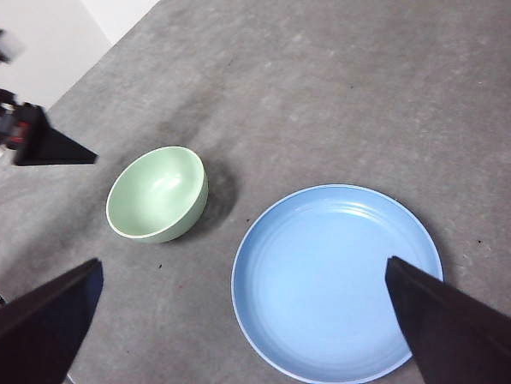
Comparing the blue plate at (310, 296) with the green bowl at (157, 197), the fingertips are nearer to the blue plate.
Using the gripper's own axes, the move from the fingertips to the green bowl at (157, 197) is 12.0 cm to the left, 14.9 cm down and 38.7 cm forward.
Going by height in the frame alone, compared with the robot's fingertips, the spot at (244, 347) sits lower.
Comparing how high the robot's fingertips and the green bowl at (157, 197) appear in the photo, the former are lower.
